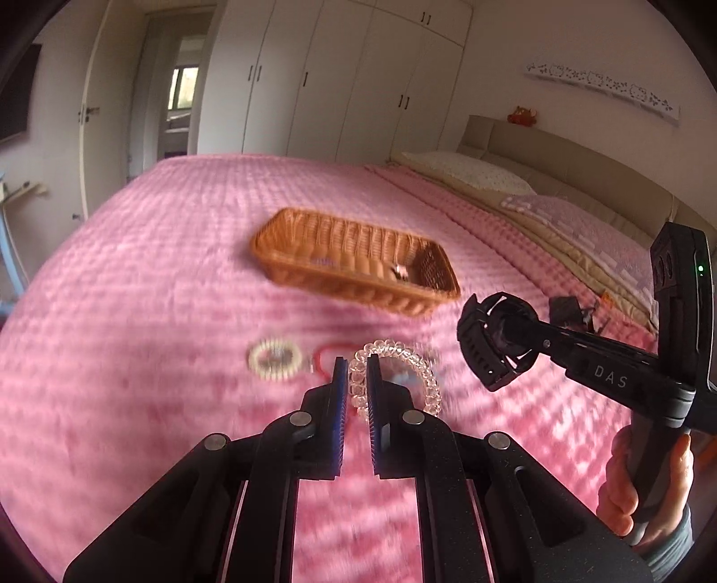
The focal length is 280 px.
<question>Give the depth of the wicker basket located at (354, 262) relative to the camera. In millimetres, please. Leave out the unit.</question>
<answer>456</answer>
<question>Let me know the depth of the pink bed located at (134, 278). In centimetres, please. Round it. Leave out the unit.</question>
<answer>30</answer>
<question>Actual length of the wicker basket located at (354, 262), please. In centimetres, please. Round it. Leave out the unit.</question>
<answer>29</answer>
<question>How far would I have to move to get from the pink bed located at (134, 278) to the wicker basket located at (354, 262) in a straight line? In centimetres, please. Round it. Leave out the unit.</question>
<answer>35</answer>
